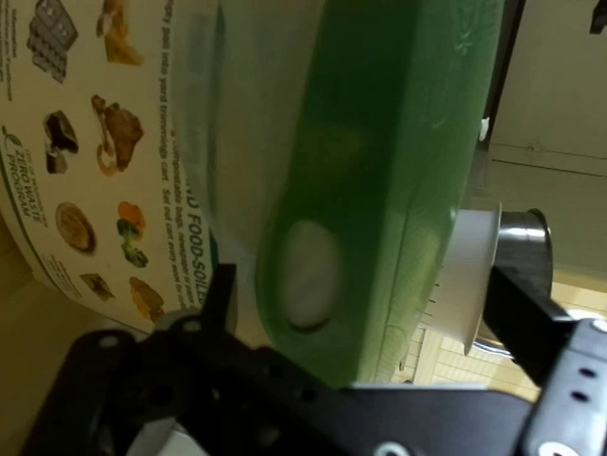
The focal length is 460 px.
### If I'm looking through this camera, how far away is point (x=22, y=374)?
28.4 centimetres

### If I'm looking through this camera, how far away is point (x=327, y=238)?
14.3 centimetres

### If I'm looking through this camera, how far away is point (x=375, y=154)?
13.2 centimetres

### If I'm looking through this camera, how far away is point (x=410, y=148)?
13.9 centimetres

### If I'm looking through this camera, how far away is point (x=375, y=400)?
9.3 centimetres

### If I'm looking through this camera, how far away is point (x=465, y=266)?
68.4 centimetres

